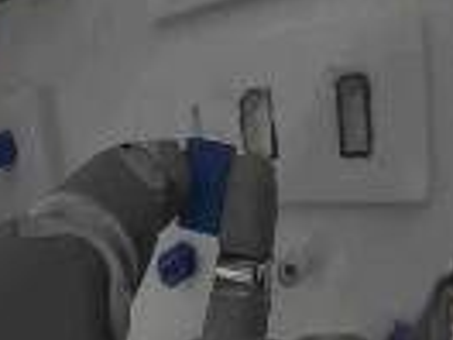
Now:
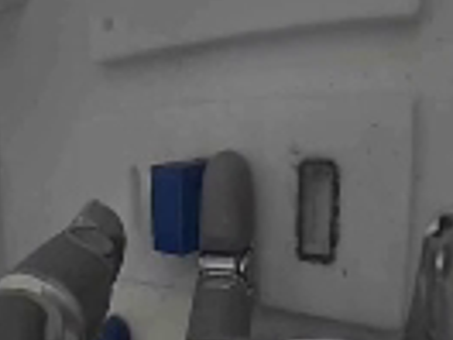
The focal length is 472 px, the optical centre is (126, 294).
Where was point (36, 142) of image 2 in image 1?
[95, 101]
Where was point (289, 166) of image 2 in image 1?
[329, 83]
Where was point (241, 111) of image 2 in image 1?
[285, 45]
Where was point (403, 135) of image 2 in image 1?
[417, 47]
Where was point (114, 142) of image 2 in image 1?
[174, 87]
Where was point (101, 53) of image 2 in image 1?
[156, 13]
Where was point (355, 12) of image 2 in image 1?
out of view
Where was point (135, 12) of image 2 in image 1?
out of view
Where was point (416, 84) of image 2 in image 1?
[423, 7]
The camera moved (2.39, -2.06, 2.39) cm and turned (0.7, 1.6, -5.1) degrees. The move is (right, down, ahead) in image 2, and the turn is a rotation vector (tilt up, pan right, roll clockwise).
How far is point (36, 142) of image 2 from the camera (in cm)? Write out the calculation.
Same point in image 1: (95, 101)
Lens distortion: too large to triangulate
Estimated depth: about 19.1 cm
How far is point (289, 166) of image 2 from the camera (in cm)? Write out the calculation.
Same point in image 1: (329, 83)
Lens distortion: too large to triangulate
Estimated depth: about 12.1 cm
